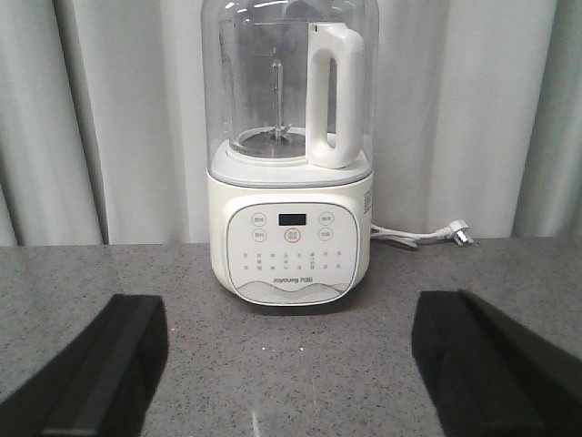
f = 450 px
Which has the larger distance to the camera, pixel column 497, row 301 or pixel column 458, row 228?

pixel column 458, row 228

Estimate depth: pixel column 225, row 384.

approximately 44.7 cm

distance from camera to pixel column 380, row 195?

approximately 68.9 cm

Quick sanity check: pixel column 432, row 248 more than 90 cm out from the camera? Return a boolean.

false

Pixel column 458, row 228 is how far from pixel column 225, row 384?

approximately 42.0 cm

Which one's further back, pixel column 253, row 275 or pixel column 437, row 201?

pixel column 437, row 201

